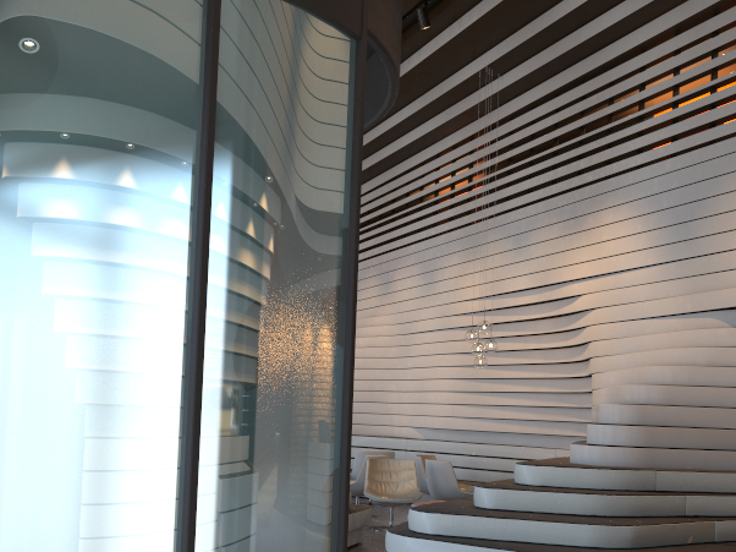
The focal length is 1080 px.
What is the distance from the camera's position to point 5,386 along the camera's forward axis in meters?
2.38

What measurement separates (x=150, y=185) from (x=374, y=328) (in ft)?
50.0

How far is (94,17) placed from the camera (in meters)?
2.56

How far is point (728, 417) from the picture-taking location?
30.1 feet

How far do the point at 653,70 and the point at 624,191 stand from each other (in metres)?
1.27

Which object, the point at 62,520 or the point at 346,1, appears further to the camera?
the point at 346,1

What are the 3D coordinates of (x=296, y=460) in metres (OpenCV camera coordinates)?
(-0.19, 0.50, 2.90)

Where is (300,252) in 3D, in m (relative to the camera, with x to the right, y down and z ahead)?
(-0.19, -0.06, 2.95)

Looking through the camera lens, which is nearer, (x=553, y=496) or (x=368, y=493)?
(x=553, y=496)

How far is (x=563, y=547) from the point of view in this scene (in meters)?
7.62

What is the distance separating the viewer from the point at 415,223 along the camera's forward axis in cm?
1693

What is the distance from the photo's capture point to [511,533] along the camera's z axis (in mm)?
7825

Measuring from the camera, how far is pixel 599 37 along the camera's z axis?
38.8 ft

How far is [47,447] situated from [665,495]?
686cm

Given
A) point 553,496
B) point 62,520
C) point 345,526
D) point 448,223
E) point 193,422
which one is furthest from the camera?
point 448,223

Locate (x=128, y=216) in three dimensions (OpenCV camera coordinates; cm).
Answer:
(-57, -14, 257)

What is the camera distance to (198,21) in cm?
273

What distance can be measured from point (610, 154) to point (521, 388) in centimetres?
362

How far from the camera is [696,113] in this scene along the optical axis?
35.2ft

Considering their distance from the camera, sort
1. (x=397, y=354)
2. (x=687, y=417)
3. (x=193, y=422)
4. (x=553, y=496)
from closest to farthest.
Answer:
1. (x=193, y=422)
2. (x=553, y=496)
3. (x=687, y=417)
4. (x=397, y=354)

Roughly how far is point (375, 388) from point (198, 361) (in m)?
14.7

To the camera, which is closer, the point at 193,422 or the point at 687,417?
the point at 193,422

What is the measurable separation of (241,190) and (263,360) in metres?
0.44
